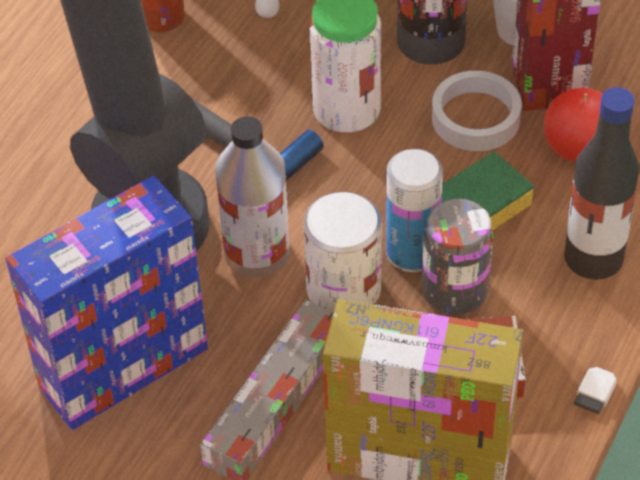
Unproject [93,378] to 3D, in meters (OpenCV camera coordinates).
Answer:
(-0.209, 0.128, 1.680)

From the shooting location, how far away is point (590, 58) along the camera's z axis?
1.901 m

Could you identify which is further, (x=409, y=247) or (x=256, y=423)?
(x=409, y=247)

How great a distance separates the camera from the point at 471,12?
2.050 meters

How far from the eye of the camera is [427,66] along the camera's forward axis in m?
1.999

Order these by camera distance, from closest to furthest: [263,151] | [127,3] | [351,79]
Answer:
[127,3] → [263,151] → [351,79]

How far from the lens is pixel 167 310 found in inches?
66.22

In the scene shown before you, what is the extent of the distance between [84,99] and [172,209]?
15.99 inches

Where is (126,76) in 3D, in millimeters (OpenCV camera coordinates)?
(-176, -149, 1658)

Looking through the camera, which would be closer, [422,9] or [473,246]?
[473,246]

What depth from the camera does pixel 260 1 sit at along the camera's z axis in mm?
2034

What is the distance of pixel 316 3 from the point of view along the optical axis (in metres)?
1.850

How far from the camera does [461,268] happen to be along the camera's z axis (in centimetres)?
172.4

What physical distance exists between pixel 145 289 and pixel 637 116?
610 millimetres

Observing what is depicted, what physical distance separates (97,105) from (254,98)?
315 mm

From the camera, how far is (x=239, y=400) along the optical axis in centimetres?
168.5

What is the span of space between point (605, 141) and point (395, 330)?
290mm
